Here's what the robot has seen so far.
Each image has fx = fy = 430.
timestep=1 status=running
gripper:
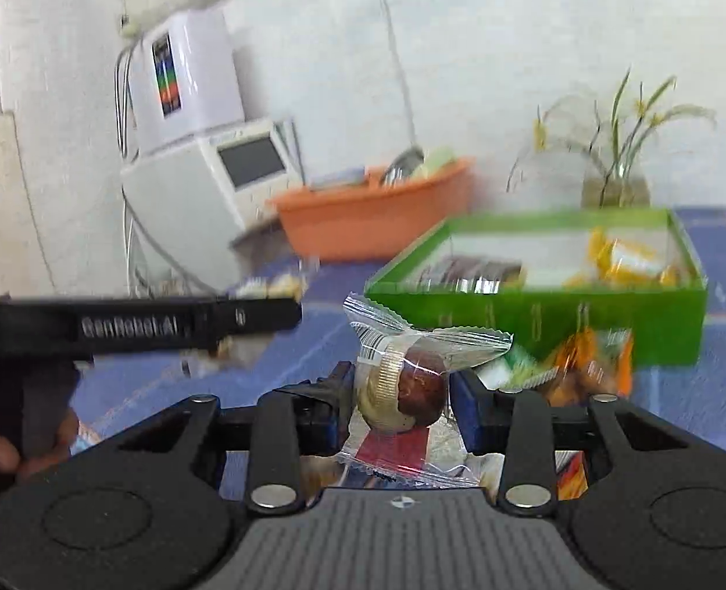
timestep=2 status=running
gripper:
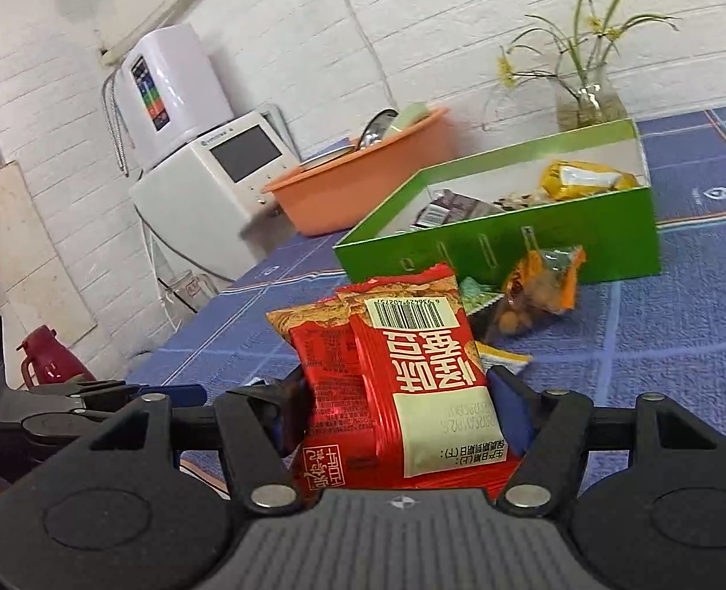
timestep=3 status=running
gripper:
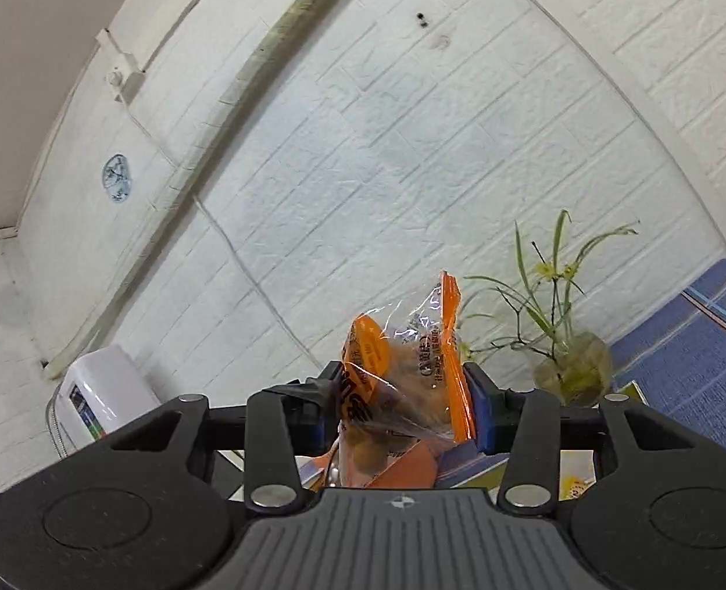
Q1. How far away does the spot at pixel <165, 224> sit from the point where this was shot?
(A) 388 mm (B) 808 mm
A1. (B)

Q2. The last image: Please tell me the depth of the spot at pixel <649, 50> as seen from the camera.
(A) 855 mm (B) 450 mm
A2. (B)

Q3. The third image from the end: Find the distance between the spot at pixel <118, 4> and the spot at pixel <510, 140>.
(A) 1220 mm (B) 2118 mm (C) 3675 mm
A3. (A)

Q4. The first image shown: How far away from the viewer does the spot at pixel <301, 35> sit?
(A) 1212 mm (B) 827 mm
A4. (B)

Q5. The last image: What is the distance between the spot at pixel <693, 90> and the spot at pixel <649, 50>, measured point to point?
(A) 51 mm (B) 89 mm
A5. (B)

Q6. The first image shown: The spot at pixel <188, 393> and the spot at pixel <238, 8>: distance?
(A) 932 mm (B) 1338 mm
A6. (A)

